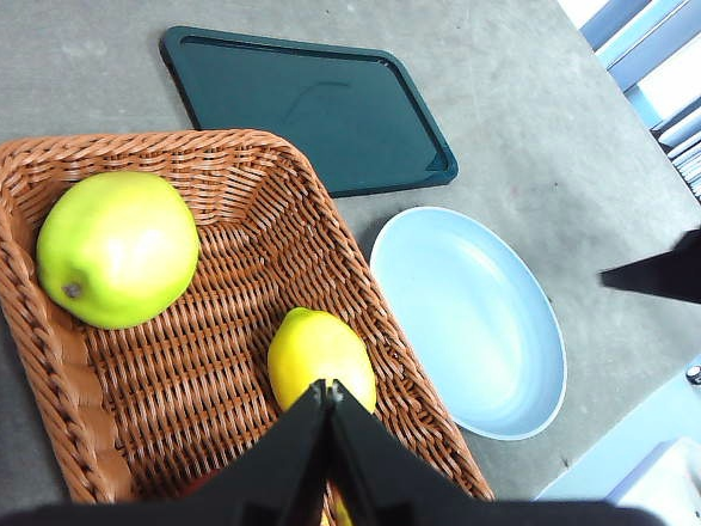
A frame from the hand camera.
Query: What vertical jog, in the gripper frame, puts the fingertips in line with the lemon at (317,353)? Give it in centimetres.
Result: down 6.5
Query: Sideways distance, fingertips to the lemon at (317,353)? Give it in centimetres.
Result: left 0.7
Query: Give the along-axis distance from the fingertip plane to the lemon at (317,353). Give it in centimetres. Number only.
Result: 15.8
